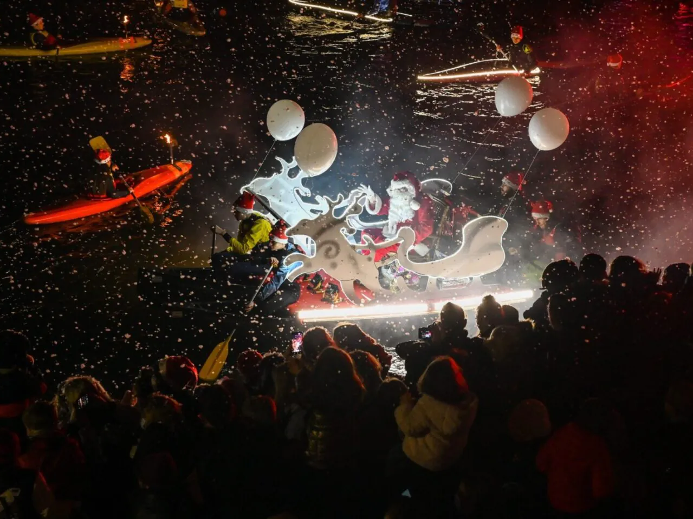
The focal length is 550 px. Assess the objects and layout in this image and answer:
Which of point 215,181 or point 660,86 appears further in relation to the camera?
point 660,86

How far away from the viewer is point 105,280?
792 cm

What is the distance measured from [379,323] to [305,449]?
13.7 feet

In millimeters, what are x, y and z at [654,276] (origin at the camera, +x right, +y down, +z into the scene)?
(2097, 114, 3694)

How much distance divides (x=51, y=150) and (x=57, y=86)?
2.75m

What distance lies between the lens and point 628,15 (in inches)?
710

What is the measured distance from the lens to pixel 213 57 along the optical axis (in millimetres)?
15116

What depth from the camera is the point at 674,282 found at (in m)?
3.95

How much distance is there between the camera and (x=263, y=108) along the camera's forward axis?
13.7 m

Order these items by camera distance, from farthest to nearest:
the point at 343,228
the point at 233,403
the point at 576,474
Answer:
the point at 343,228 > the point at 233,403 > the point at 576,474

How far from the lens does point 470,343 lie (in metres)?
3.08

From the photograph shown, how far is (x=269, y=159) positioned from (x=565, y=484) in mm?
10762

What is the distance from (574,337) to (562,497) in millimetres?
969

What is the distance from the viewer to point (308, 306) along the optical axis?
6536mm

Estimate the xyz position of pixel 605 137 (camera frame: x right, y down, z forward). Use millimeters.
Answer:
(6093, -2868, 12809)

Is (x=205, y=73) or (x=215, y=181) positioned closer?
(x=215, y=181)

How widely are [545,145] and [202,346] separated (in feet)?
15.4

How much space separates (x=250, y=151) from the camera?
40.9 feet

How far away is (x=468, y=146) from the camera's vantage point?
43.5 ft

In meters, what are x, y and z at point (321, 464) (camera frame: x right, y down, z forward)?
(-0.12, 0.98, 2.63)

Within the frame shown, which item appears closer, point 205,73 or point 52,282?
point 52,282

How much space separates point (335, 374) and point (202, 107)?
12172 millimetres

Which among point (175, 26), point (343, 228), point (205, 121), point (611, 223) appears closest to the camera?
point (343, 228)
